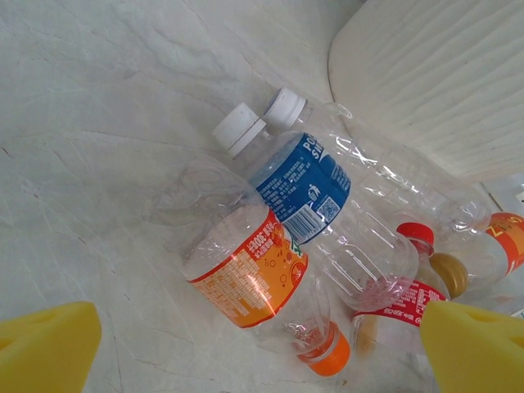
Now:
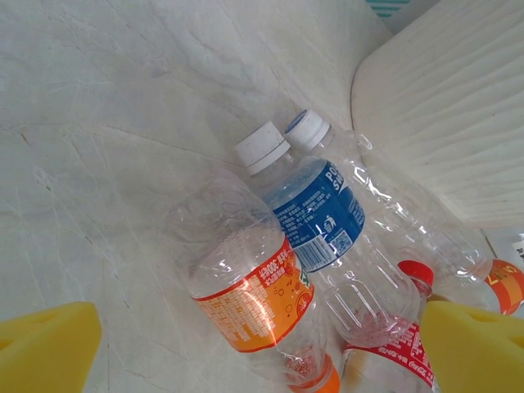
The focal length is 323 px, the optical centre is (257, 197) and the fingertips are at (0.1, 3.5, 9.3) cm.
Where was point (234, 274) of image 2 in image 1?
[222, 251]
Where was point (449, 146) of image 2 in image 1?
[428, 102]
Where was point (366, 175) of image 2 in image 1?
[353, 145]
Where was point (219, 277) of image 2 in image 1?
[209, 256]
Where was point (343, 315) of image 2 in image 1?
[343, 282]
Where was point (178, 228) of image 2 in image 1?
[161, 213]
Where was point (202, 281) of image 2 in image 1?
[193, 262]
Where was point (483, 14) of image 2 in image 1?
out of view
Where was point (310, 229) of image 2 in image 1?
[295, 200]
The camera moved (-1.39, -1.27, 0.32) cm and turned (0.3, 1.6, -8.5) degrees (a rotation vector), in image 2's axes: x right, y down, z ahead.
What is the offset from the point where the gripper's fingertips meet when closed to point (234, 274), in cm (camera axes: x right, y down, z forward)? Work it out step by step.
Same point in image 1: (222, 251)
Lens distortion: small
With the camera's turn undone = (222, 251) rotated by (-0.3, -1.6, 8.5) degrees = (205, 246)
Parallax in x = 205 - 234 = -29 px
Pixels from centre = 205 - 257 = -52 px
Depth = (focal length × move right - pixels from centre × move ahead) / parallax = (323 × (-1.39) - (-52) × 0.32) / (-29) = (-448.97 - (-16.64)) / (-29) = -432.33 / (-29) = 14.9 cm
Right of the camera = (x - centre x) × depth / focal length = (234 - 257) × 14.9 / 323 = -1.1 cm
Down from the camera = (y - centre y) × depth / focal length = (274 - 197) × 14.9 / 323 = 3.6 cm
From the fingertips = (right, down, depth) - fingertips = (-1.1, 3.6, 14.9) - (0.1, 3.5, 9.3) = (-1.2, 0.1, 5.6) cm
Is that point where the fingertips would close? no
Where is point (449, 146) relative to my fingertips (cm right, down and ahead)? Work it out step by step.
Same point in image 1: (428, 102)
Lens distortion: small
With the camera's turn undone = (428, 102) rotated by (-0.3, -1.6, 8.5) degrees = (428, 130)
Parallax in x = 428 - 449 = -21 px
Pixels from centre = 428 - 257 = 171 px
Depth = (focal length × move right - pixels from centre × move ahead) / parallax = (323 × (-1.39) - 171 × 0.32) / (-21) = (-448.97 - 54.72) / (-21) = -503.69 / (-21) = 24.0 cm
Right of the camera = (x - centre x) × depth / focal length = (449 - 257) × 24.0 / 323 = 14.3 cm
Down from the camera = (y - centre y) × depth / focal length = (146 - 197) × 24.0 / 323 = -3.8 cm
From the fingertips = (right, down, depth) - fingertips = (14.3, -3.8, 24.0) - (0.1, 3.5, 9.3) = (14.2, -7.3, 14.7) cm
Is that point where the fingertips would close? no
